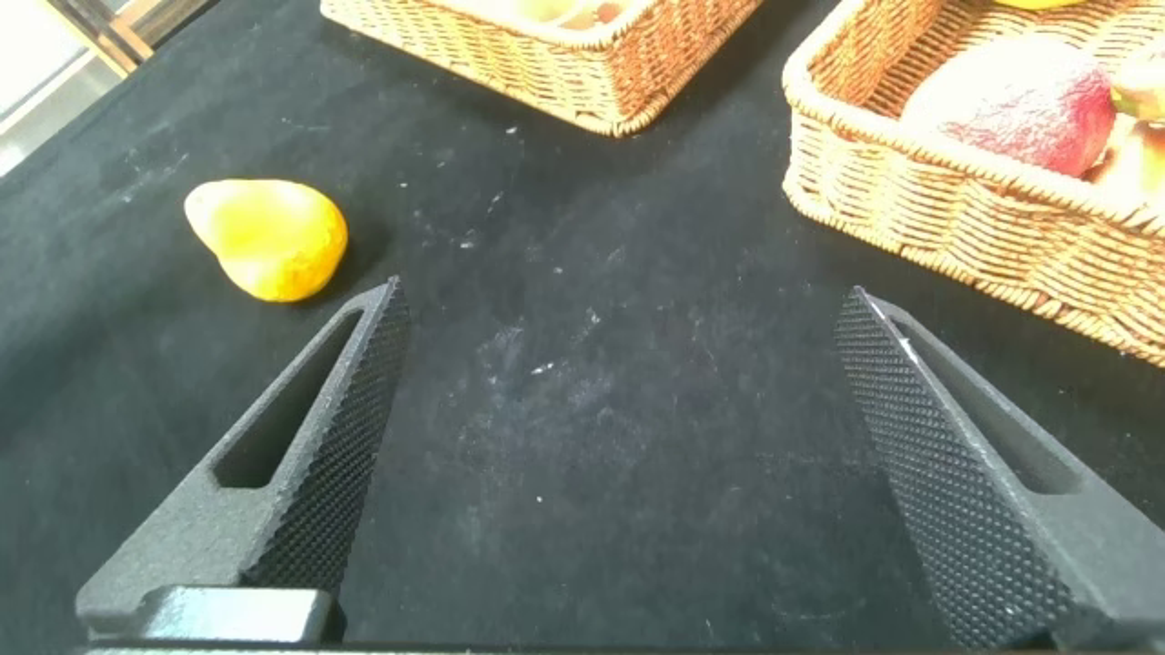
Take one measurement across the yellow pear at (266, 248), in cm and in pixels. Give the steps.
Real size ≈ 7.0 cm
Edge pixels: (266, 179), (266, 301)
Size in pixels = 301 - 179 = 122 px
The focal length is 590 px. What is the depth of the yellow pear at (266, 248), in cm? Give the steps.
Distance from the camera = focal length · real size / size in pixels = 590 · 7.0 / 122 = 33.9 cm
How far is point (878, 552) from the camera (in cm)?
21.4
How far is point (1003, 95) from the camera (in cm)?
20.7
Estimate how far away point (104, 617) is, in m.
0.07
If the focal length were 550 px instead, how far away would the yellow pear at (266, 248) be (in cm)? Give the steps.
Distance from the camera = focal length · real size / size in pixels = 550 · 7.0 / 122 = 31.6 cm
